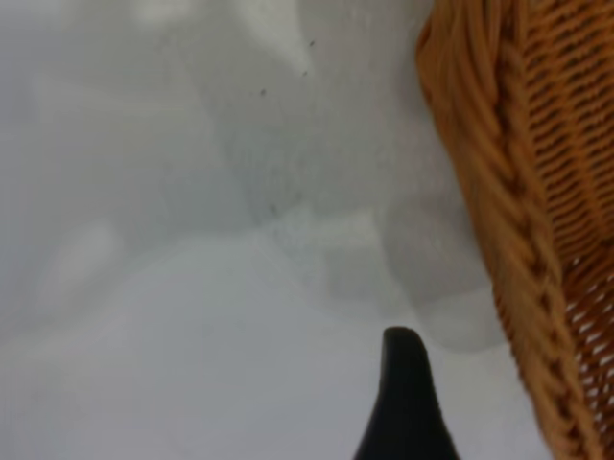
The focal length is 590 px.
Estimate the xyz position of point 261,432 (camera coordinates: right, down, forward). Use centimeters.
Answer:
(-2.4, 8.9, 26.7)

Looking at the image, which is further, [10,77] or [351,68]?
[351,68]

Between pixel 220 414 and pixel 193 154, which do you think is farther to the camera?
pixel 220 414

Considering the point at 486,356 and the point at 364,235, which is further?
the point at 486,356

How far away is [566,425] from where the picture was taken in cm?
18.6

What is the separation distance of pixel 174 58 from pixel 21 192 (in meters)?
0.067

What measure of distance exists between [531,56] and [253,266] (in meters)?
0.132

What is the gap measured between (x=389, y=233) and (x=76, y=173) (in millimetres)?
123

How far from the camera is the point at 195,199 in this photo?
0.707ft

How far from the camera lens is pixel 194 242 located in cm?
22.2

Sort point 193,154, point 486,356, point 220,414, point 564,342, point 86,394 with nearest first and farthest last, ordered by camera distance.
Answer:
point 564,342
point 193,154
point 86,394
point 220,414
point 486,356

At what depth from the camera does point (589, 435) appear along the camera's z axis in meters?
0.194

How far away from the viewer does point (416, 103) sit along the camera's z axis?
0.228 meters

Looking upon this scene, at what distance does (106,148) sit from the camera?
0.653 feet

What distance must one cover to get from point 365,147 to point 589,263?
12.3 centimetres

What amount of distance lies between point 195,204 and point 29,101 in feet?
0.206

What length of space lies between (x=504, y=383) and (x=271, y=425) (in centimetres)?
12.3

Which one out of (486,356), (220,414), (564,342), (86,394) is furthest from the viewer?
(486,356)

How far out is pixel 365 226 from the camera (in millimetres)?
242

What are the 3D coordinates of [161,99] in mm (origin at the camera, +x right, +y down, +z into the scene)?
(-51, -47, 199)

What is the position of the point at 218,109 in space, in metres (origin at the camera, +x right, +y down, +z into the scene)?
(-0.033, -0.045, 0.206)

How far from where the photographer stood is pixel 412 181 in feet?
0.789

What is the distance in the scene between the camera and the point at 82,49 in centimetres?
18.6
